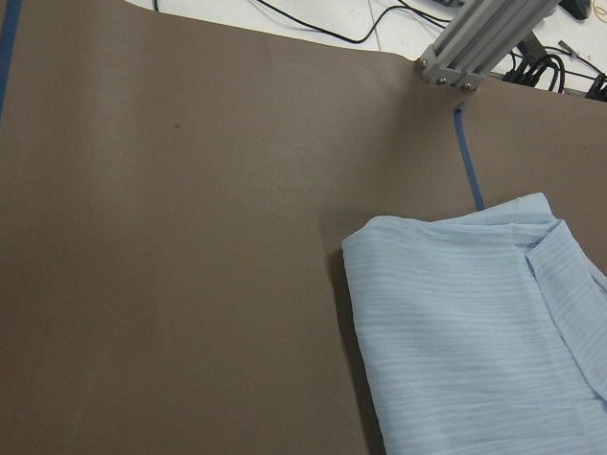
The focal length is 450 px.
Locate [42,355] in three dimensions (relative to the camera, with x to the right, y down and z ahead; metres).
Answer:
(-0.147, 0.072, 0.250)

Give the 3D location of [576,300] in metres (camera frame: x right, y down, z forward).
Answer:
(0.248, 0.066, 0.402)

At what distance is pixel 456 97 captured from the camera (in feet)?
1.53

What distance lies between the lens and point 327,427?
0.946 ft

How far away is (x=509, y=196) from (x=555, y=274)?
0.08 m

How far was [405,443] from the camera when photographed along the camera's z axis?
289 millimetres

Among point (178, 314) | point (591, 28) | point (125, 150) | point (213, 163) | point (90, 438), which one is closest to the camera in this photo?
point (90, 438)

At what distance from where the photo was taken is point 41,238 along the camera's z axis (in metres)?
0.28

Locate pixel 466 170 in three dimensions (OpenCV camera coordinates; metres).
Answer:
(0.157, -0.055, 0.430)

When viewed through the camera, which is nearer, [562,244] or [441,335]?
[441,335]

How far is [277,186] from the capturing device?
349 mm

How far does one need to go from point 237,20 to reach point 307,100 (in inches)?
9.20

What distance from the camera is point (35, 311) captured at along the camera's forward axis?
257 millimetres

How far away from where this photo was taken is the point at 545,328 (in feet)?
1.24

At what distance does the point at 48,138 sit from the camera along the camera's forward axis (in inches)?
11.86

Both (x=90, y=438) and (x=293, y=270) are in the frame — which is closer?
(x=90, y=438)

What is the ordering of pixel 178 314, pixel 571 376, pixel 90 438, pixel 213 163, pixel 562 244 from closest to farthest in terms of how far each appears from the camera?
pixel 90 438 < pixel 178 314 < pixel 213 163 < pixel 571 376 < pixel 562 244

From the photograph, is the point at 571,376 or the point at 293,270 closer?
the point at 293,270

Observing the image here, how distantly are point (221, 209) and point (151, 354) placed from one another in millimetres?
110

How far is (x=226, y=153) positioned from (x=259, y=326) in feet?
0.44

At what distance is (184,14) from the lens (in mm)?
530

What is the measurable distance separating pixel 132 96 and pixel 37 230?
123 millimetres

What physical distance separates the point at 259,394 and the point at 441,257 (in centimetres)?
18.5
